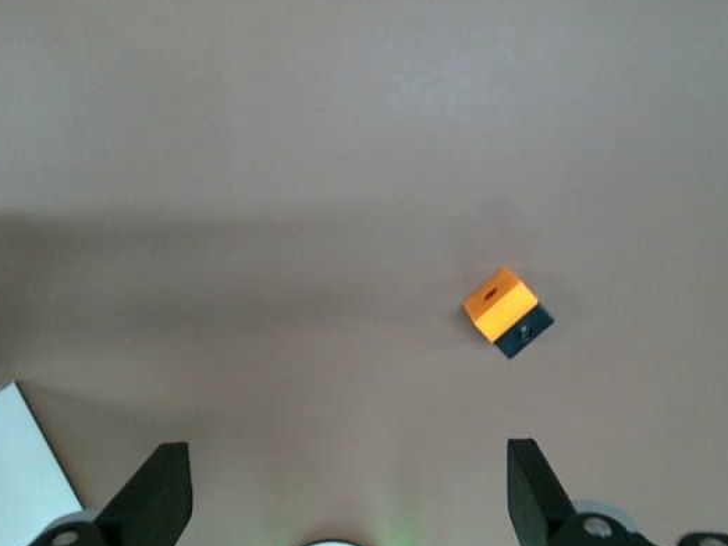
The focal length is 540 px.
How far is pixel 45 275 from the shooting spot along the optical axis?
2.227 feet

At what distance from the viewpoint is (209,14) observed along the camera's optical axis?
1.974ft

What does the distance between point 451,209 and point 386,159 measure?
10.1 cm

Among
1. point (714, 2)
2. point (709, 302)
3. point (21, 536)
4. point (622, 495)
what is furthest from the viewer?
point (622, 495)

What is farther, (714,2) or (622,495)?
(622,495)

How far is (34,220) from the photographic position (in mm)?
662

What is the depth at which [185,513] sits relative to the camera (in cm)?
15.5

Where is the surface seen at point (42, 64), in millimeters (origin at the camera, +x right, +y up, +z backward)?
(-368, 239, -617)

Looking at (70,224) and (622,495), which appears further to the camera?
(622,495)

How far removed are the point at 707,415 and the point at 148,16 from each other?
0.876m

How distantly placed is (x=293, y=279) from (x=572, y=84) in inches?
16.22

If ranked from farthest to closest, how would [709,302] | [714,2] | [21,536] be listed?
[709,302] → [21,536] → [714,2]

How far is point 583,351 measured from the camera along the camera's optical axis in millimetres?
704

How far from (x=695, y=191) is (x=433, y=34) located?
37.8 cm

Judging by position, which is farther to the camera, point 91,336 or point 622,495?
point 622,495

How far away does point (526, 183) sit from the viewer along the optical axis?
64.8cm

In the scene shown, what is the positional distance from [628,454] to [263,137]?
25.50 inches

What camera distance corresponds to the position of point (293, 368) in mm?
710

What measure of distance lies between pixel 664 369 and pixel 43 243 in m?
0.814

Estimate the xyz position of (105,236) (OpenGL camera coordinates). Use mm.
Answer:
(-316, 46, -667)

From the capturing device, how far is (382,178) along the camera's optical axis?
0.647 metres

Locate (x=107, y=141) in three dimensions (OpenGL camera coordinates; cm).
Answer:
(-30.2, 15.6, -63.8)

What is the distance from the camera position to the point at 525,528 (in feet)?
0.436
